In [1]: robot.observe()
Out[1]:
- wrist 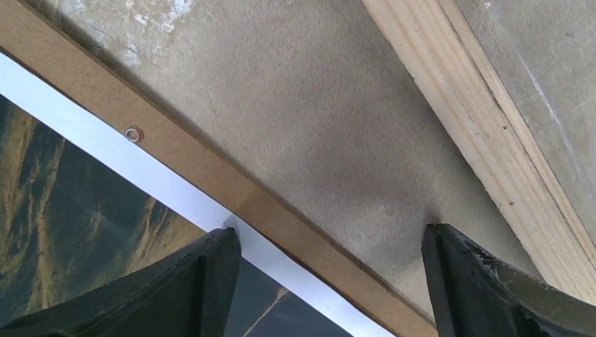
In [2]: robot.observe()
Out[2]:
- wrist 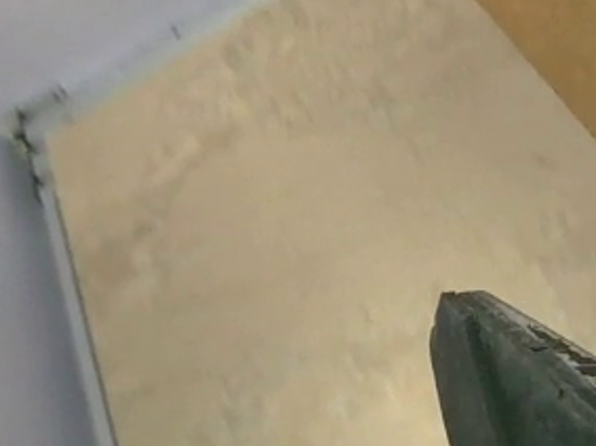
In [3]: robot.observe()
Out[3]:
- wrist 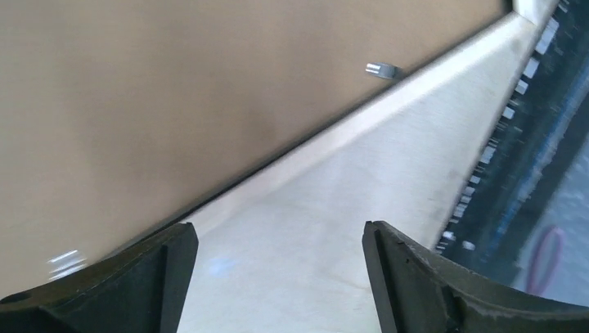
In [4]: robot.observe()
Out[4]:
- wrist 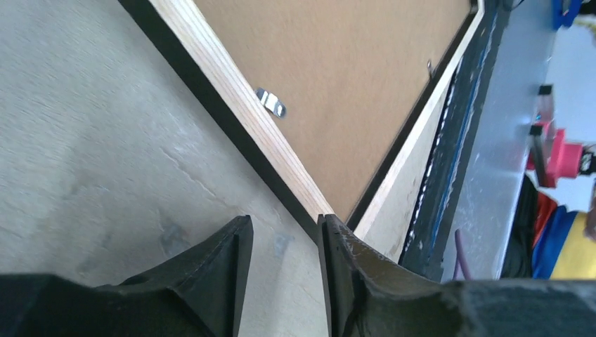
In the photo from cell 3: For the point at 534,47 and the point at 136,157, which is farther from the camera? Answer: point at 534,47
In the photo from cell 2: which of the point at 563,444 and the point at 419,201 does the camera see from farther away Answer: point at 419,201
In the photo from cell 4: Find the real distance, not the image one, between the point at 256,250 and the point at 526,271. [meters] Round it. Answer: 1.02
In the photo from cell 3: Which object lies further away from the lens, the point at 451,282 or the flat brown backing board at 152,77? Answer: flat brown backing board at 152,77
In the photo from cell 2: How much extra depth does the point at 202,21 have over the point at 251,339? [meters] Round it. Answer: 0.09
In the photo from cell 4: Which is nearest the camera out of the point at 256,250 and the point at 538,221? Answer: point at 256,250
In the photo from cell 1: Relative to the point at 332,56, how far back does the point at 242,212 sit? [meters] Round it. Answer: 0.03
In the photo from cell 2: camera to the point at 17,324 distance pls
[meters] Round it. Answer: 0.55
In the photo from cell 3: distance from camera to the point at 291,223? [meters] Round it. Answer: 0.23
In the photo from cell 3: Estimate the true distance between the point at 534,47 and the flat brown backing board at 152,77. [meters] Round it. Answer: 0.26
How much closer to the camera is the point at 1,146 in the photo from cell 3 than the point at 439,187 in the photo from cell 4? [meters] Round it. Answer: 0.20
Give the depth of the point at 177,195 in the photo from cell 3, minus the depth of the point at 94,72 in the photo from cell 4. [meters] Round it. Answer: 0.09
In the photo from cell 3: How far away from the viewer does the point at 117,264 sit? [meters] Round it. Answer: 0.10
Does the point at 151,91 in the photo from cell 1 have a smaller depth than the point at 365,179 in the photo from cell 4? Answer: yes
